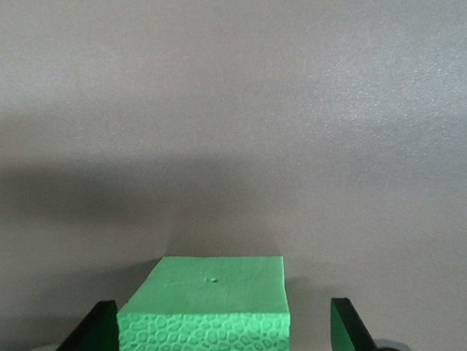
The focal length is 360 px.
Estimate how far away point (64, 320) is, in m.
0.186
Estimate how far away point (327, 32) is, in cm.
16.8
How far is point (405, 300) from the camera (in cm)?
17.9
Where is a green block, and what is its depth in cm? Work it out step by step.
Pixel: (204, 326)
Opposite edges: (119, 326), (289, 326)
Apparent size = 289 − 119 = 170 px
Actual size ≈ 5.6 cm
Distance = focal length × actual size ÷ apparent size = 360 × 5.6 ÷ 170 = 11.9 cm
